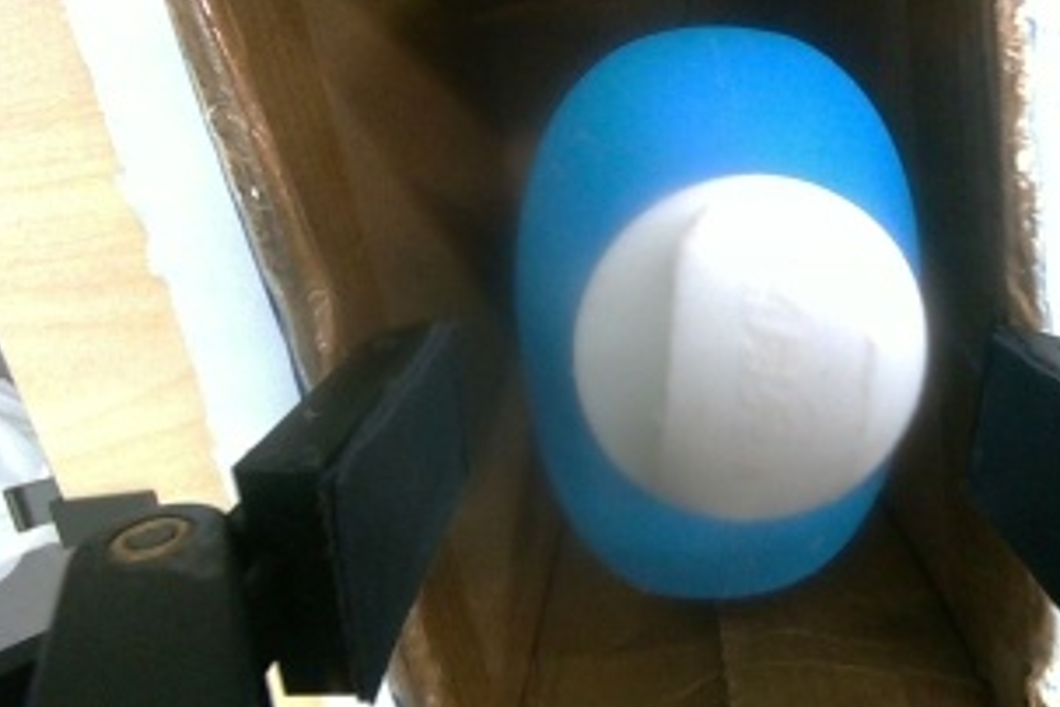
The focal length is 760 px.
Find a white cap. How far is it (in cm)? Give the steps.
Position in the image: (750, 337)
Edges: (575, 348), (925, 348)
Apparent size = 925 - 575 = 350 px
Real size ≈ 3.2 cm
Distance from the camera = focal length * real size / apparent size = 760 * 3.2 / 350 = 6.9 cm
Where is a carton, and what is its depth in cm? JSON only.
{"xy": [390, 40], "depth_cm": 15.4}
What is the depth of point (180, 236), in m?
0.273
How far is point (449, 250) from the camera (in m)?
0.164
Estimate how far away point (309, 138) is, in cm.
11.0
